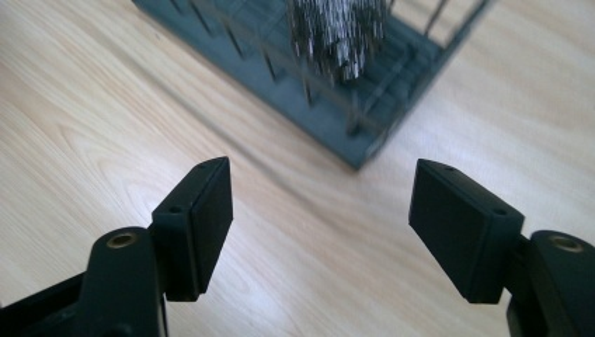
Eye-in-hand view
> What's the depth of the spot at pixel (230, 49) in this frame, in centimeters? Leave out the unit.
22.5
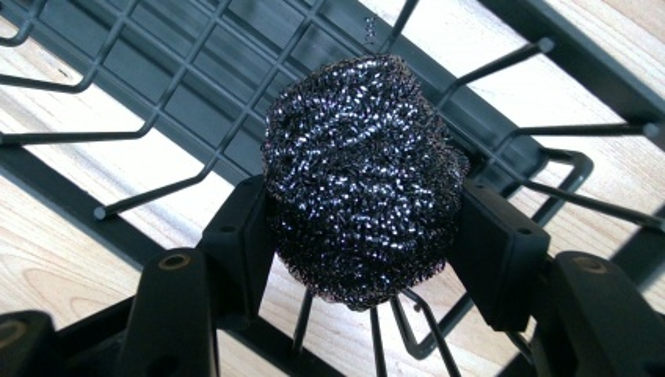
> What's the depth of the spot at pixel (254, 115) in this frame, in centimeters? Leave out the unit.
13.9
